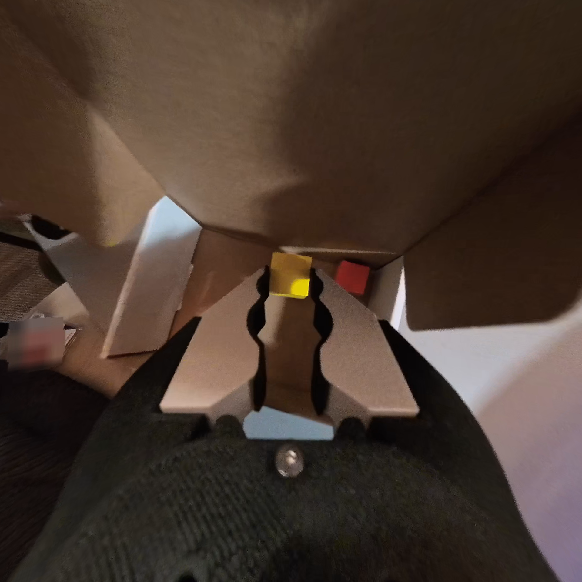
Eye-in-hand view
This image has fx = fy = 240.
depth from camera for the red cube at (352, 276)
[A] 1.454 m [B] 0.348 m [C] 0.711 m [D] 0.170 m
D
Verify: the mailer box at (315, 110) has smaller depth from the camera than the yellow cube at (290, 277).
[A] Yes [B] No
A
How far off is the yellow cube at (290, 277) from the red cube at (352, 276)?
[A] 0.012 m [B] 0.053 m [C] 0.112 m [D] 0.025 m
B
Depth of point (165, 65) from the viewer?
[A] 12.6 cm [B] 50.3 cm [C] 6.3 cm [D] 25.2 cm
C
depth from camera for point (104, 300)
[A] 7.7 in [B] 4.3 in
A
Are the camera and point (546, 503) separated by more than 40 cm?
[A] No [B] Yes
A
